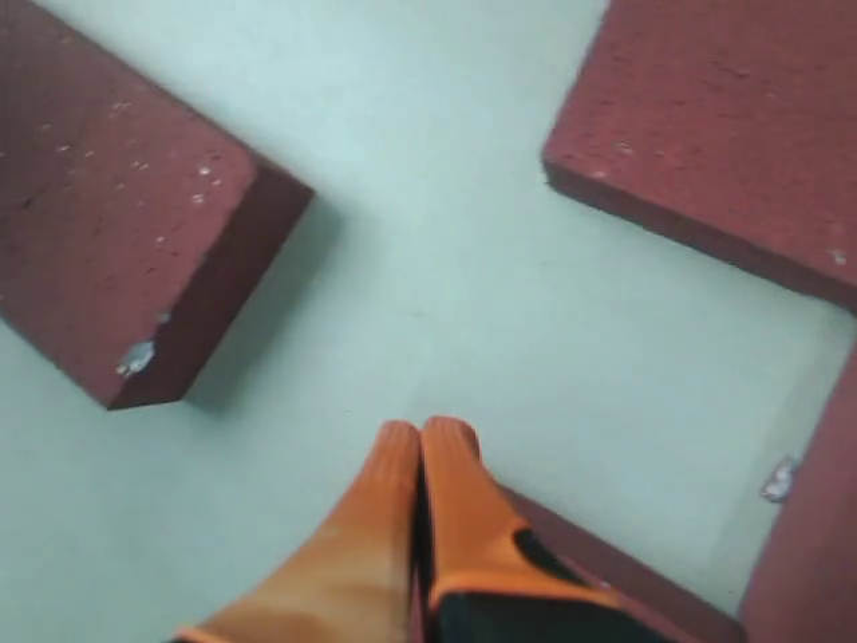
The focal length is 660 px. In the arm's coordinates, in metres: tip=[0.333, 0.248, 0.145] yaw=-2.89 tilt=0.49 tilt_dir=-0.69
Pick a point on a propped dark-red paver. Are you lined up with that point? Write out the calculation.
Propped dark-red paver: at (143, 221)
Where the gripper would land: (532, 383)
Error right in the picture ≈ -0.149 m
Error up in the picture ≈ 0.062 m
Picture right, in the arm's axes = (cos(yaw), sin(yaw)) = (cos(-2.89), sin(-2.89)) = (-0.969, -0.249)
Picture up, in the arm's axes = (-sin(yaw), cos(yaw)) = (0.249, -0.969)
Move = error right × picture right + error up × picture up = -0.149 × (-0.969, -0.249) + 0.062 × (0.249, -0.969) = (0.160, -0.023) m
Goal = tip + move = (0.333, 0.248) + (0.160, -0.023) = (0.493, 0.225) m
Distance to move = √(0.160² + (-0.023)²) = 0.162 m
Lined up (within 0.02 m)? 0.162 ≥ 0.02, so no
